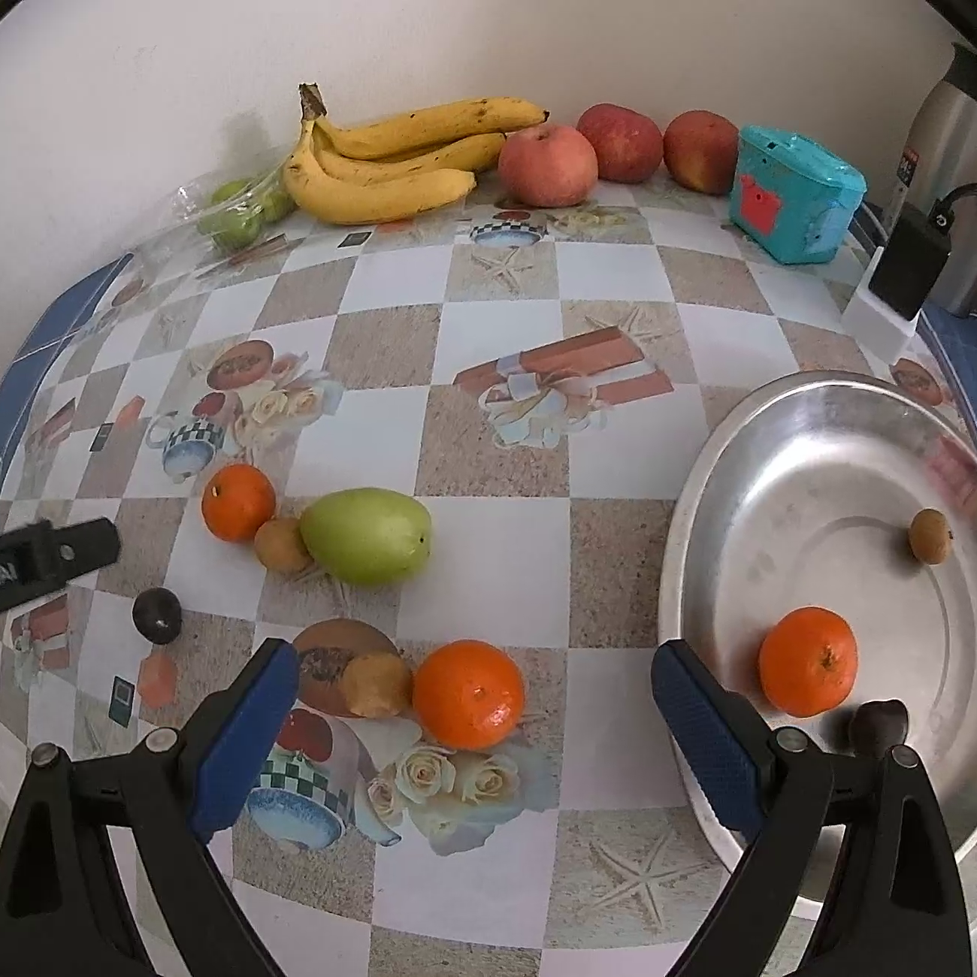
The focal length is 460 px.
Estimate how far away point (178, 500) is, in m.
0.22
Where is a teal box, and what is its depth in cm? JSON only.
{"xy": [797, 195], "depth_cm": 18.2}
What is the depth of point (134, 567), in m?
0.21
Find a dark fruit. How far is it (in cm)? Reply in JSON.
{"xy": [155, 612], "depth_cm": 17.3}
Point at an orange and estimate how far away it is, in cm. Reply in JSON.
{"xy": [467, 694], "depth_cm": 13.4}
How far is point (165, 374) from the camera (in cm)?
27.1
